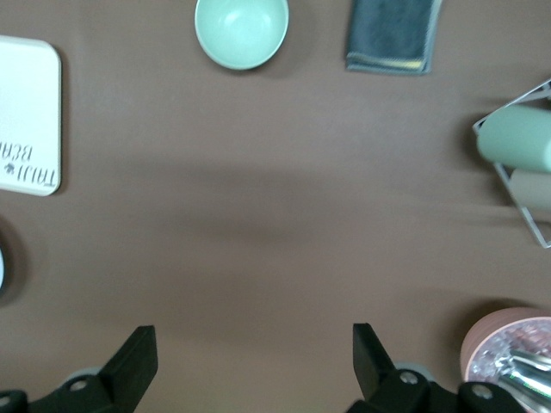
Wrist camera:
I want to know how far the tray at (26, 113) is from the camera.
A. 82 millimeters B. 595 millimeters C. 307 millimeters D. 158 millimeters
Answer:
B
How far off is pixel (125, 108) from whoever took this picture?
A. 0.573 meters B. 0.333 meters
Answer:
A
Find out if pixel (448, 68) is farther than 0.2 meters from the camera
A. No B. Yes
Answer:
B
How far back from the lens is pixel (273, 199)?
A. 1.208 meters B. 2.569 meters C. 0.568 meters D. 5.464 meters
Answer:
C
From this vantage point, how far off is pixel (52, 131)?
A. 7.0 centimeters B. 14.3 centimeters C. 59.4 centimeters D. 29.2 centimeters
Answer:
C
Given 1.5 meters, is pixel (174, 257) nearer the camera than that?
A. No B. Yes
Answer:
B
